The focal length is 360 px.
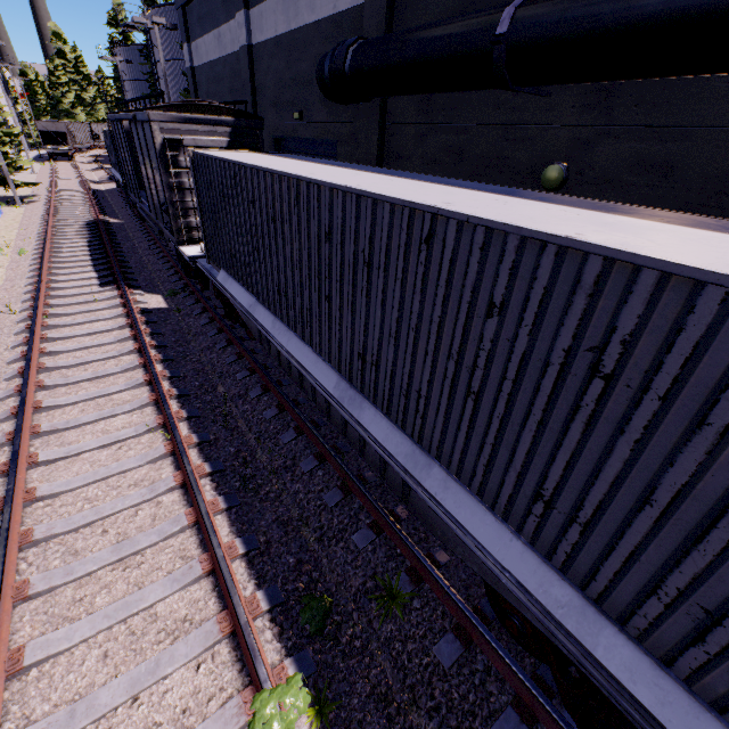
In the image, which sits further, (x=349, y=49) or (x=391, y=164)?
(x=391, y=164)

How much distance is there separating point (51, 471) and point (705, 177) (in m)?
10.4

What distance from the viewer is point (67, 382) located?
7.40 metres

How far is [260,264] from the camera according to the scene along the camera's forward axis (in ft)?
21.9

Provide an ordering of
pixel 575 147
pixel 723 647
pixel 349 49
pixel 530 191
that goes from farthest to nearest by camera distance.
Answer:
pixel 349 49
pixel 575 147
pixel 530 191
pixel 723 647

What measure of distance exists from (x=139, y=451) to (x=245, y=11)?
55.2 ft

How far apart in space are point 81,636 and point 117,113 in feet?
55.5

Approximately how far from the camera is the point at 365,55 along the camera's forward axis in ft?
25.0

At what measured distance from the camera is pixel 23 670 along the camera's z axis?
352 centimetres

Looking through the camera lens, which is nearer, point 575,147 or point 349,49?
point 575,147

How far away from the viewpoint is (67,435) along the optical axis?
624cm

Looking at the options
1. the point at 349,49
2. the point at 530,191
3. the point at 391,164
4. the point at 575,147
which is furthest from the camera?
the point at 391,164

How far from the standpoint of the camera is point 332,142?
1264cm

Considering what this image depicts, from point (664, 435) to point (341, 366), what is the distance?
12.1 feet

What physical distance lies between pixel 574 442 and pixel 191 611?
14.3ft

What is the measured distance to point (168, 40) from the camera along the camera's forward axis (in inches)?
1067

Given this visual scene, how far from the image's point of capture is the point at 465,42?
575cm

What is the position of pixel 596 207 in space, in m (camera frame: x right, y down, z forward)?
(2.25, -1.52, 3.54)

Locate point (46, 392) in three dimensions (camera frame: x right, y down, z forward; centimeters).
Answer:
(-627, 55, 718)

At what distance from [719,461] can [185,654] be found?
4.76m

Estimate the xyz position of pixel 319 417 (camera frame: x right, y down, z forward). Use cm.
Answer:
(-86, 101, 695)

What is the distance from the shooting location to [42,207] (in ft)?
70.9
